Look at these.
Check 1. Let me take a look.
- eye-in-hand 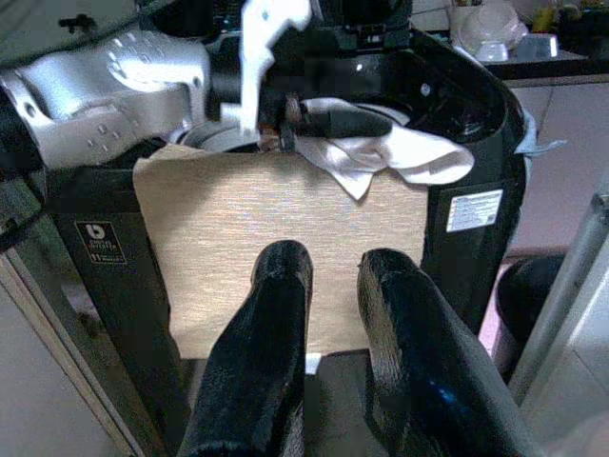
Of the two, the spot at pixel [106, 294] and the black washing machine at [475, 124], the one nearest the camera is the black washing machine at [475, 124].
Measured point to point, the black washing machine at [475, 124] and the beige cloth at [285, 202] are 24 cm apart.
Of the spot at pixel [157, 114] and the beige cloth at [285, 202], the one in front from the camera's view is the spot at pixel [157, 114].
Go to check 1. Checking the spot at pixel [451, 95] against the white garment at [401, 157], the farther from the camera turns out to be the spot at pixel [451, 95].
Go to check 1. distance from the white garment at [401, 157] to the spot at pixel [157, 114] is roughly 23 cm
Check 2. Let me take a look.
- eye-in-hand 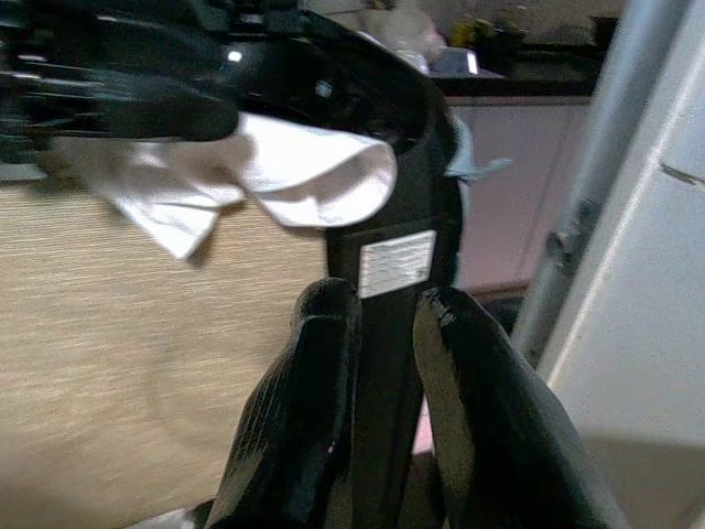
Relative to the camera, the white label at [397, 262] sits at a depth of 32 cm.
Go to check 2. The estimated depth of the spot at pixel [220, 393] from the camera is 31 cm.
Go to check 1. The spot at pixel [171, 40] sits 27 cm from the camera.
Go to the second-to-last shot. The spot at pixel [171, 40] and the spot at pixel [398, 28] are 52 cm apart.
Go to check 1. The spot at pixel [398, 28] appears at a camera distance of 67 cm.
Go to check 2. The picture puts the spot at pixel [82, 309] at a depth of 25 cm.
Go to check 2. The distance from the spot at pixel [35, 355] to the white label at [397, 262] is 23 cm.
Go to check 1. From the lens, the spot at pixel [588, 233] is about 41 cm away.
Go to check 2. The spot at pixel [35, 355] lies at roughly 25 cm from the camera.
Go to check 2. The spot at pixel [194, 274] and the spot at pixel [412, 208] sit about 15 cm from each other.
